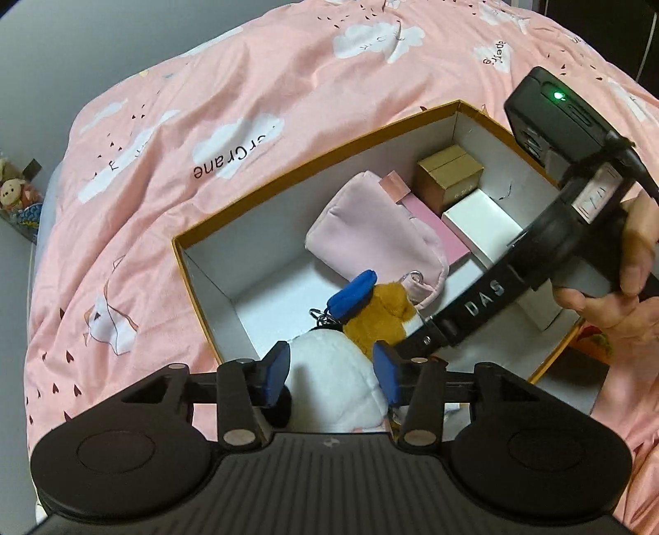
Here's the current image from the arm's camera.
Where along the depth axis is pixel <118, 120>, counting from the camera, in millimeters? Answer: Approx. 526 mm
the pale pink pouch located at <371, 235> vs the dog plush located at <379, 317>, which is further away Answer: The pale pink pouch
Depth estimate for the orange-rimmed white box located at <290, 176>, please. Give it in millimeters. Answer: Approx. 223 mm
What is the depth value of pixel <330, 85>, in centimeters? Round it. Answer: Approx. 38 cm
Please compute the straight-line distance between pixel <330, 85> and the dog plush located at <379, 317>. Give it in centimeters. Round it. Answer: Approx. 35 cm
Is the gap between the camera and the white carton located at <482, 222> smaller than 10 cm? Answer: No
